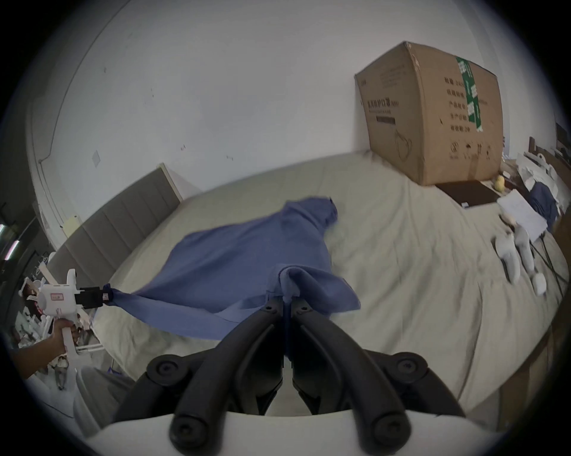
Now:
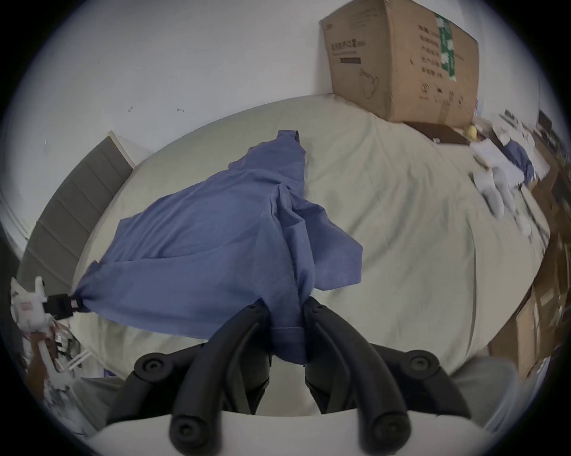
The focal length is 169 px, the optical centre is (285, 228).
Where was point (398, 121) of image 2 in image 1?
[430, 184]
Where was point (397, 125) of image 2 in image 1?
[428, 190]
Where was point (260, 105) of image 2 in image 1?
[303, 161]
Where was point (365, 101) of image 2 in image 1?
[400, 163]
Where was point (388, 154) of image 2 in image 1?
[417, 228]
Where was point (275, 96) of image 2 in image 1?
[316, 153]
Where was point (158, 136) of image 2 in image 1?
[206, 177]
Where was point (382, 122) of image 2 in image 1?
[415, 187]
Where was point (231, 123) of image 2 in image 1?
[276, 178]
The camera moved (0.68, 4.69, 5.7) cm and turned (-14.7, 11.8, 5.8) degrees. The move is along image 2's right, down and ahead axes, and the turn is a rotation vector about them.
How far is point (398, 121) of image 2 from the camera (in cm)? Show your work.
Same point in image 1: (430, 184)
Lens distortion: too large to triangulate
Depth by eye ~ 41.6 cm
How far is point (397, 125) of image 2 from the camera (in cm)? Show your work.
Same point in image 1: (428, 190)
Lens distortion: too large to triangulate
Depth by eye ~ 39.3 cm
